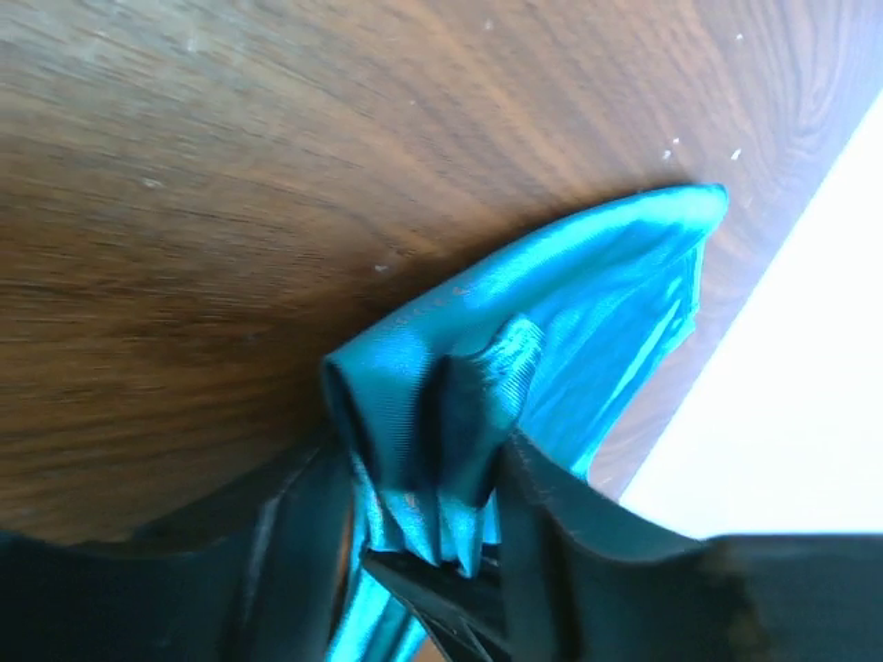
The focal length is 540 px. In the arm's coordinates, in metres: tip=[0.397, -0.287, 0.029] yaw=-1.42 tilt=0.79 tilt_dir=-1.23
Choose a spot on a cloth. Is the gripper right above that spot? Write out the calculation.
Cloth: pixel (455, 385)
Where the gripper would land: (380, 391)
Gap right in the image ≈ 0.003 m
Gap up in the image ≈ 0.020 m
Image right, in the arm's axes = (cos(yaw), sin(yaw)) = (cos(-1.42), sin(-1.42)) = (0.150, -0.989)
Image up, in the arm's axes = (-sin(yaw), cos(yaw)) = (0.989, 0.150)
Move = gap right · image right + gap up · image up = 0.003 · (0.150, -0.989) + 0.020 · (0.989, 0.150) = (0.020, 0.000) m
Target = tip + move = (0.397, -0.287) + (0.020, 0.000) = (0.417, -0.287) m
Distance to move = √(0.020² + 0.000²) = 0.02000 m
Lined up (within 0.02 m)? 0.02000 ≥ 0.02, so no
